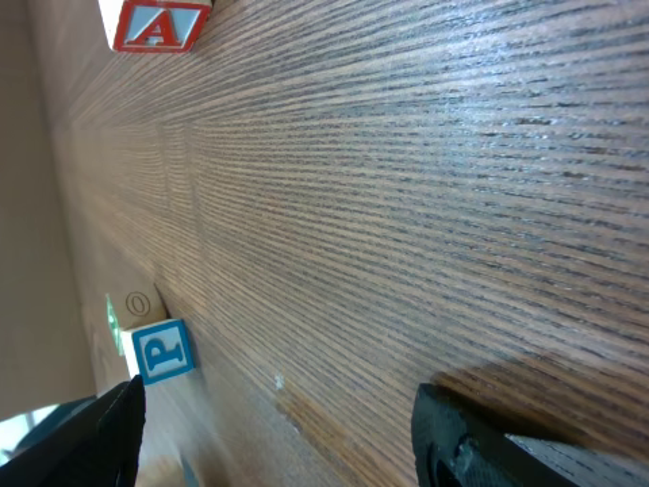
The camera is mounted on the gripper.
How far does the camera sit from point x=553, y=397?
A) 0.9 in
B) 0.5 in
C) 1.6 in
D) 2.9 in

D)

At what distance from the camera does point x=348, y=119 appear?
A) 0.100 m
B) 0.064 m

A)

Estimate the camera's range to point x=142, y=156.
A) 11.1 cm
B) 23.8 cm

B)

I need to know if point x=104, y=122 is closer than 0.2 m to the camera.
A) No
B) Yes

A)

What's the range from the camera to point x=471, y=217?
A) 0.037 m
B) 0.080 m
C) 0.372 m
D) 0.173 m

B)

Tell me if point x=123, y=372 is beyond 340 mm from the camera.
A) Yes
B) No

A)

